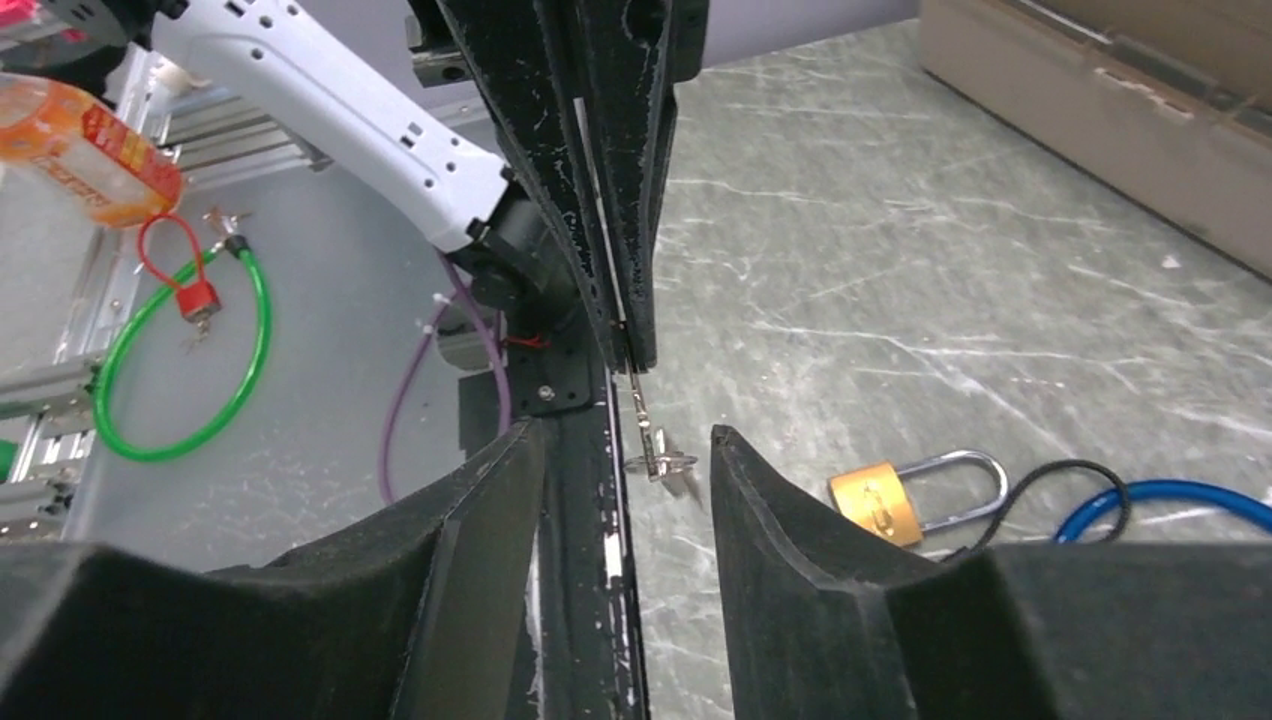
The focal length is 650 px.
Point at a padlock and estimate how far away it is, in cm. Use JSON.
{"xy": [867, 491], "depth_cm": 44.5}
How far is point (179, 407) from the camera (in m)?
0.61
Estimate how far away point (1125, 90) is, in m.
0.44
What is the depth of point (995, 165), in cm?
55.4
